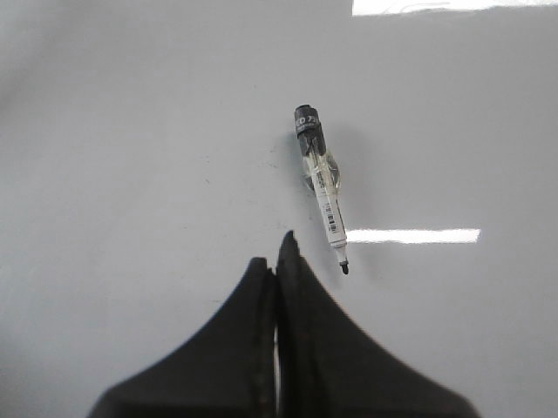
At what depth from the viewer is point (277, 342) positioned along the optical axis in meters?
0.11

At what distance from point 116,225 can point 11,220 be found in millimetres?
90

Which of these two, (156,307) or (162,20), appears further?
(162,20)

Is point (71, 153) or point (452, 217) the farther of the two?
point (71, 153)

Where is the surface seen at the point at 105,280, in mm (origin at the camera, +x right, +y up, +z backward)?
(-144, -75, -354)

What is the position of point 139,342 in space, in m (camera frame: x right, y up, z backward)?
(-0.112, -0.123, -0.344)

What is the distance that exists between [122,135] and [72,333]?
16.8 centimetres

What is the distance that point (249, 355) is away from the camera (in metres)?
0.07

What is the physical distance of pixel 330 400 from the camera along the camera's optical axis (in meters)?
0.06

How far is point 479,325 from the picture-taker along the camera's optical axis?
1.091 ft

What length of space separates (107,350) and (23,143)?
19.2cm

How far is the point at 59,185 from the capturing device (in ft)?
1.21

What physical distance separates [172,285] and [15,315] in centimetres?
13.1

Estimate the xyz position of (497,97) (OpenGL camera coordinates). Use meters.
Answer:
(0.182, 0.077, -0.361)

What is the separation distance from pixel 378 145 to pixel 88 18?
28.5 cm

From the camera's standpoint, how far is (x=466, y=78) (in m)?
0.37

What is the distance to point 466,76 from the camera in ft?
1.20

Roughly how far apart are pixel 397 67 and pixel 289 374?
33.2cm

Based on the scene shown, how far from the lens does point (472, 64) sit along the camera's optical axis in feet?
1.21

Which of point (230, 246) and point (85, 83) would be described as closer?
point (230, 246)

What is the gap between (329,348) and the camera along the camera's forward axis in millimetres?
75
